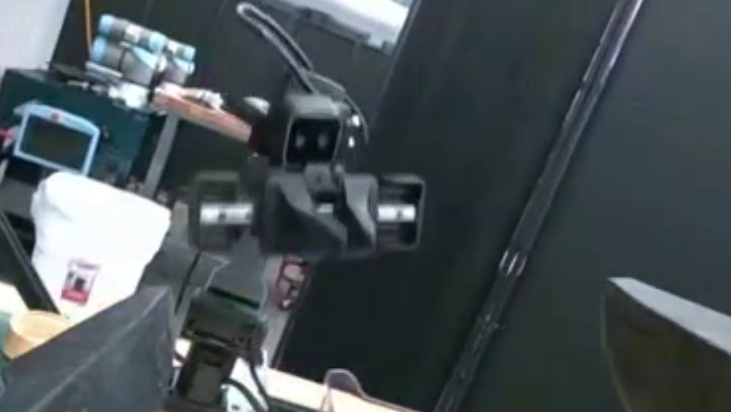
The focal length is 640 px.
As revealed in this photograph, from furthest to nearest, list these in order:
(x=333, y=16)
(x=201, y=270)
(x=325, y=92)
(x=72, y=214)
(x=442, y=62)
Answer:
(x=333, y=16) → (x=72, y=214) → (x=442, y=62) → (x=201, y=270) → (x=325, y=92)

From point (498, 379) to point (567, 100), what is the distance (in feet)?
2.08

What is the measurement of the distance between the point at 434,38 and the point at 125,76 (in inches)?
61.88

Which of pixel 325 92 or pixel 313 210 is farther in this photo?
pixel 325 92

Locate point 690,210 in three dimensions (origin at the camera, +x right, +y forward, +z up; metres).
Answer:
(0.677, 1.395, -0.010)

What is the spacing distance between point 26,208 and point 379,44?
10.065 feet

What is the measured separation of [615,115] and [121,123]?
1952 millimetres

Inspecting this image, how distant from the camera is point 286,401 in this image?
30.82 inches

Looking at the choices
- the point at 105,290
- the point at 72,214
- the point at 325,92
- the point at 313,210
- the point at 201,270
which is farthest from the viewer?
the point at 105,290

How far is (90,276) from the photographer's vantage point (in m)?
2.15

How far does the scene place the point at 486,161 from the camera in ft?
4.95

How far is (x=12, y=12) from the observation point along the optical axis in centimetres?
458.3

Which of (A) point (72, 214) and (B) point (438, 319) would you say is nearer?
(B) point (438, 319)

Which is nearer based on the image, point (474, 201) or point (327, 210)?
point (327, 210)

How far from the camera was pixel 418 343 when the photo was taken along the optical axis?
5.064ft

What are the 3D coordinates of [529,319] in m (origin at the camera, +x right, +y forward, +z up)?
(0.361, 1.453, -0.251)

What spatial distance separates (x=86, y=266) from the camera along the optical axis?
2134mm

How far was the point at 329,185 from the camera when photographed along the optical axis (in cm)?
48.3

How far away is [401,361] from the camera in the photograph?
1.56m

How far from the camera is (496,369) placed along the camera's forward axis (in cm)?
147.0

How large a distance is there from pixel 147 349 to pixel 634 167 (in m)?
1.44

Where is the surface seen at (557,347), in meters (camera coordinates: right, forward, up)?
(0.421, 1.455, -0.312)

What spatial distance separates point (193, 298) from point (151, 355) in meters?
0.60
